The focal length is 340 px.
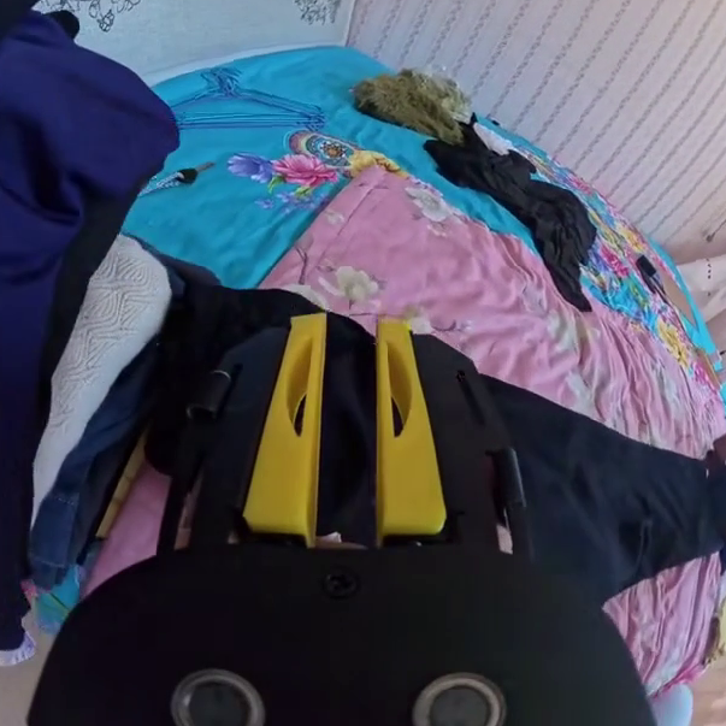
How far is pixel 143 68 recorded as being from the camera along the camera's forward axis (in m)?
0.46

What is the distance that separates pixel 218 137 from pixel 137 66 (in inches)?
11.37

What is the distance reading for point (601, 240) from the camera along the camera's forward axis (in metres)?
1.04

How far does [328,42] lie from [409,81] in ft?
2.06

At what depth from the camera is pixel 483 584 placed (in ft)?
0.17

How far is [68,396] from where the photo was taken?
168mm

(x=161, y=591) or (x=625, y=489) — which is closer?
(x=161, y=591)

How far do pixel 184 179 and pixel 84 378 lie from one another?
0.42 m

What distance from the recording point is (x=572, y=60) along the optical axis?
1.03m

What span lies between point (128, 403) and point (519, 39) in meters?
2.01

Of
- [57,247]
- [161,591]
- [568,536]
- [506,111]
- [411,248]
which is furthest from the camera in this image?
[506,111]

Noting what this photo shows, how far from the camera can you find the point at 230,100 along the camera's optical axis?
2.033ft

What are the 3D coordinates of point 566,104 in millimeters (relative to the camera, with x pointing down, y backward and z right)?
(-1281, -1222, 1073)

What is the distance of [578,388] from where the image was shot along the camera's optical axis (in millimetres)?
550

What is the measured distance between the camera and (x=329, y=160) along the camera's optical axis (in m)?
0.63

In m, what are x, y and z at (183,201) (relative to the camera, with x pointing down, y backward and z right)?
(-0.243, -0.440, -0.279)

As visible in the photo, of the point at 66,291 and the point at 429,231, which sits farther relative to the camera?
the point at 429,231

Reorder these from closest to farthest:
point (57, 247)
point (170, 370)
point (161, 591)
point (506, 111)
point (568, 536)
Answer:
point (161, 591)
point (57, 247)
point (170, 370)
point (568, 536)
point (506, 111)

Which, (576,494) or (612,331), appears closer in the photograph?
(576,494)

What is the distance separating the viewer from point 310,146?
639 millimetres

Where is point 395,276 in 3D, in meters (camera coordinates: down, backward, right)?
(-0.129, -0.494, 0.049)

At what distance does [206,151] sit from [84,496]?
0.59m

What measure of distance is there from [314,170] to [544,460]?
2.084 feet
